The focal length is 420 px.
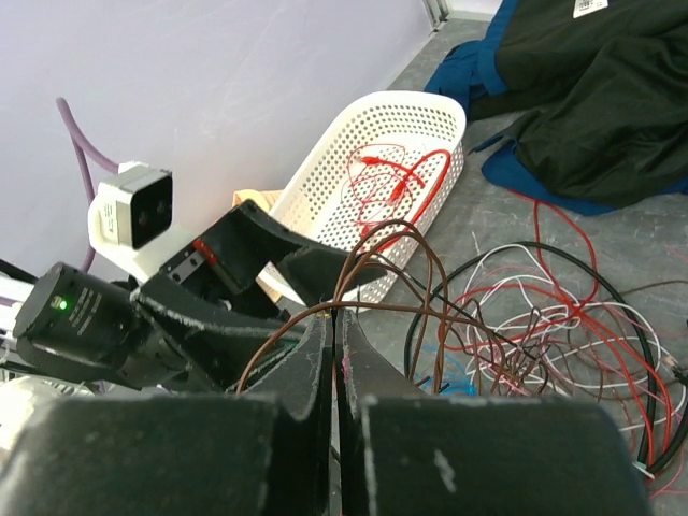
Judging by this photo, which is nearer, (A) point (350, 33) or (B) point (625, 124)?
(B) point (625, 124)

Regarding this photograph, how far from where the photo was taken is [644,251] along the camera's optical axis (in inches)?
17.85

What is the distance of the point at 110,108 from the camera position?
0.62 metres

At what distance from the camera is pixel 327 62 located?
79.8 centimetres

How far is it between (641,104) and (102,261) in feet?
2.56

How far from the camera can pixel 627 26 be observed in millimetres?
437

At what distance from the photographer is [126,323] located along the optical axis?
29.3 cm

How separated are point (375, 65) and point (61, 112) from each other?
57.4 cm

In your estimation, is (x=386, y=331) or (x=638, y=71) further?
(x=386, y=331)

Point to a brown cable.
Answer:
(389, 243)

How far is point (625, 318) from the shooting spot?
0.43 metres

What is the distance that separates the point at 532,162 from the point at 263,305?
354 mm

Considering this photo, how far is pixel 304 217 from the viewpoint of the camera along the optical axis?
0.71m

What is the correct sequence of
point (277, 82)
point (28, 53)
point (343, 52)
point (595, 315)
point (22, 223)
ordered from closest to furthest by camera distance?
point (595, 315) → point (28, 53) → point (22, 223) → point (277, 82) → point (343, 52)

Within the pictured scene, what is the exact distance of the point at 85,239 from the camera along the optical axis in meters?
0.69

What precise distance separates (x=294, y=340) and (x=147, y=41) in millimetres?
586

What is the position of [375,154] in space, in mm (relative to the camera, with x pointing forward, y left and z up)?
(724, -58, 180)

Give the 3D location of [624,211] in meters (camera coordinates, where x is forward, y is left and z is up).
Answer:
(0.484, -0.328, 0.056)
